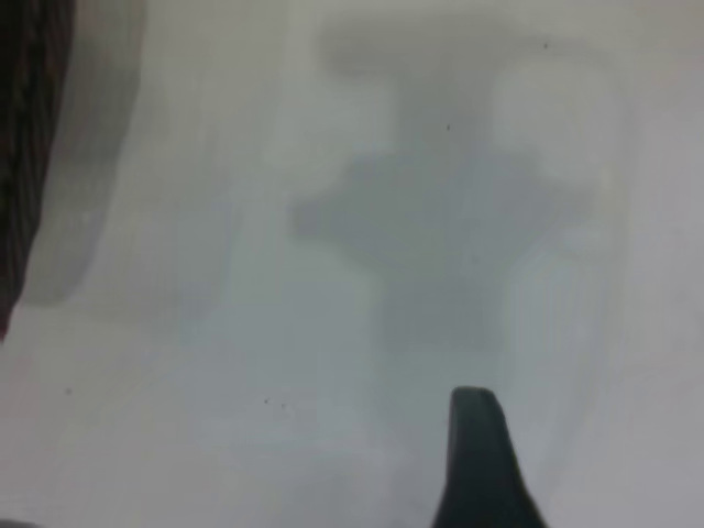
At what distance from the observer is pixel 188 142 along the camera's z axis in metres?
0.33

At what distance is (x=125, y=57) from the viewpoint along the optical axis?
319 mm

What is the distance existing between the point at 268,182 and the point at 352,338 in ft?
0.31

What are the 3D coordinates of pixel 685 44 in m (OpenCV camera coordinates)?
(0.170, -0.113, 0.337)

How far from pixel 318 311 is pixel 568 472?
177 mm

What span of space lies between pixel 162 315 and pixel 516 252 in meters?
0.19

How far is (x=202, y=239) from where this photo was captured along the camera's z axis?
0.34 metres

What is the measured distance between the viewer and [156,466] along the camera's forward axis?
37.5 cm

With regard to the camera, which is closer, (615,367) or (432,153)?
(432,153)

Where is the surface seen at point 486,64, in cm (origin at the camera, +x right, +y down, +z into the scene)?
(6.9, -10.1, 33.2)

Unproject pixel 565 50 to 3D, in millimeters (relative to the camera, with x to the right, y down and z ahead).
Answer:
(108, -109, 333)

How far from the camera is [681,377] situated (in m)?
0.38

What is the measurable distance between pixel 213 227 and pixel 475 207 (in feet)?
0.45

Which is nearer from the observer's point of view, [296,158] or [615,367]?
[296,158]

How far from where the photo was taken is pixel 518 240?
35.7 centimetres

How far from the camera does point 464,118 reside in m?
0.34

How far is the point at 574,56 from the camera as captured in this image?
1.097 feet

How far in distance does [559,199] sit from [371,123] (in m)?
0.11

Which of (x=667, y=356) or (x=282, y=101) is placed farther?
(x=667, y=356)

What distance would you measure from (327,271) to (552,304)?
125mm

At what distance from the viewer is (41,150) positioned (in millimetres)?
234
